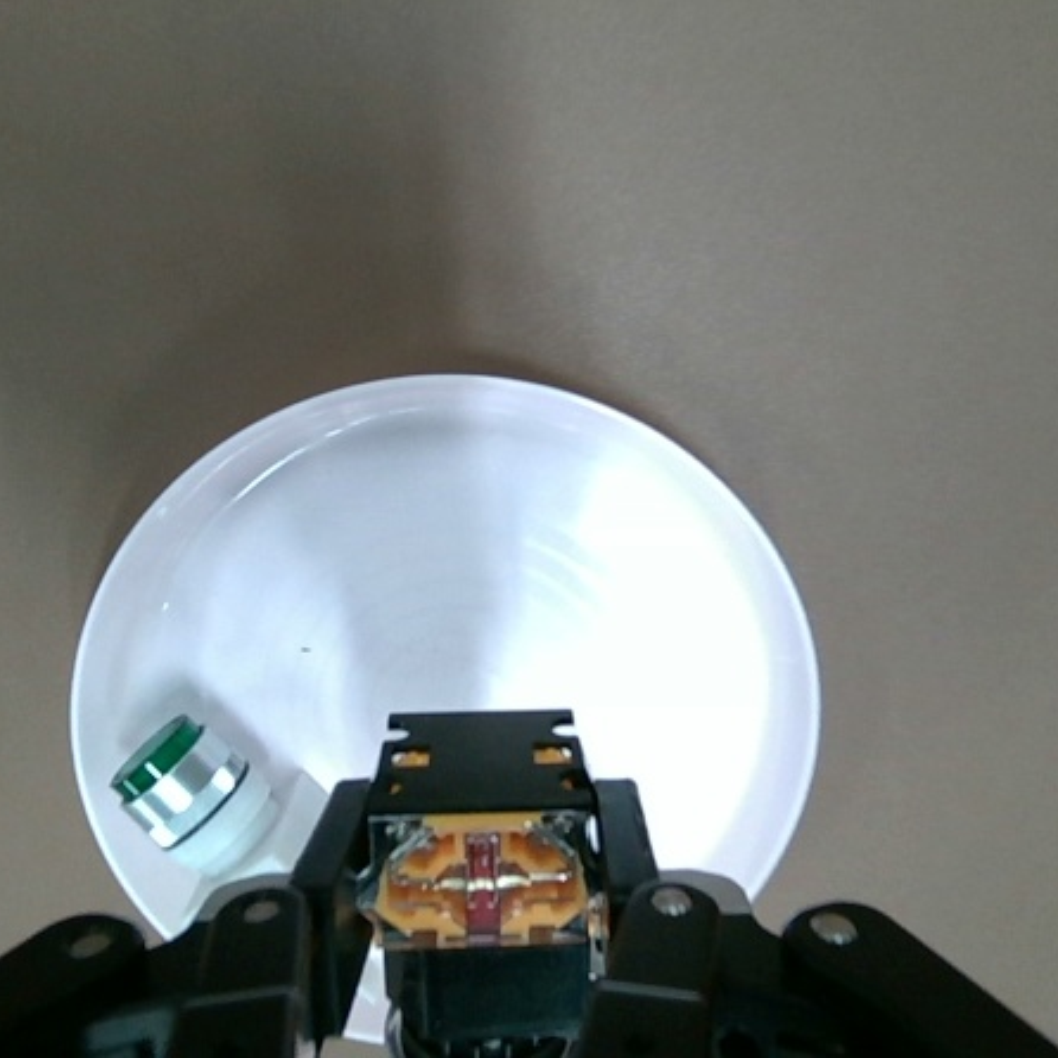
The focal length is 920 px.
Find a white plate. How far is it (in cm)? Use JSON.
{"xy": [442, 542], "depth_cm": 22.7}
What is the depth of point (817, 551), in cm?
24.1
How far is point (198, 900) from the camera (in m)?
0.219
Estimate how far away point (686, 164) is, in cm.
21.4
